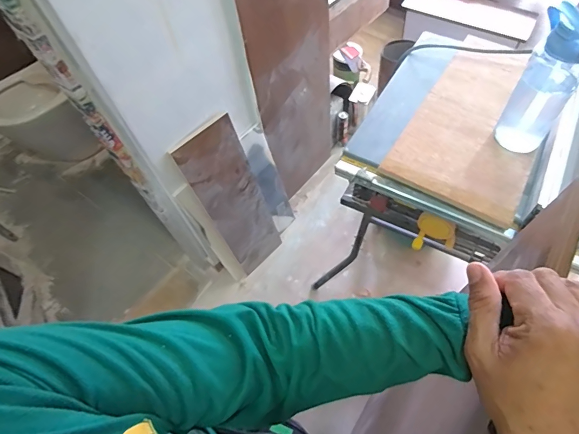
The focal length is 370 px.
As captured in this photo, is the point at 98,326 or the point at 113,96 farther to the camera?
the point at 113,96

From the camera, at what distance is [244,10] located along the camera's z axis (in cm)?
105.2

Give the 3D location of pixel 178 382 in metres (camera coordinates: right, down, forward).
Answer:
(-0.087, 0.132, 0.309)

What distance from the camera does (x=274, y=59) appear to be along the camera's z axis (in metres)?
1.24

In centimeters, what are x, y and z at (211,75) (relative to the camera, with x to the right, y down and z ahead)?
(-21.6, -40.0, 108.6)

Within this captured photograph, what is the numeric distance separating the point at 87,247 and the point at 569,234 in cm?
199.0

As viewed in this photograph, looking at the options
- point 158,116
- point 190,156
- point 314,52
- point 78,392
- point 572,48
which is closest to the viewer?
point 78,392

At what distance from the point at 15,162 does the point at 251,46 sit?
5.417 ft

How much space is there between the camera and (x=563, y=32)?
23.88 inches

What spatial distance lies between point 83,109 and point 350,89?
130.6 cm

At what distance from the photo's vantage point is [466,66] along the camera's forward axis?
0.98 m

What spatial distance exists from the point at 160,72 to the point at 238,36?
0.26m

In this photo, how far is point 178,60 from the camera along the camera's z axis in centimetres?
97.6

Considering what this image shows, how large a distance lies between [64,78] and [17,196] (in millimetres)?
1446

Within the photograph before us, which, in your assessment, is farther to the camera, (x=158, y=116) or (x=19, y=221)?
(x=19, y=221)

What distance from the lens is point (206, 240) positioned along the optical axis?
144.5cm

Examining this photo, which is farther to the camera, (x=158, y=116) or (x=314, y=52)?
(x=314, y=52)

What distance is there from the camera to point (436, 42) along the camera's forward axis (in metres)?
1.08

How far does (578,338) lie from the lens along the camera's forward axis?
0.744ft

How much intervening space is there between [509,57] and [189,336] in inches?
43.42

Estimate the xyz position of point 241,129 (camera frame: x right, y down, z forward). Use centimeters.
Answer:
(-15.9, -29.7, 128.7)

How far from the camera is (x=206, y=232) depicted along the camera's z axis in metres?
1.41

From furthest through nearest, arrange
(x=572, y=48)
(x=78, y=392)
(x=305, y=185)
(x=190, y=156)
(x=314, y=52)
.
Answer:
1. (x=305, y=185)
2. (x=314, y=52)
3. (x=190, y=156)
4. (x=572, y=48)
5. (x=78, y=392)
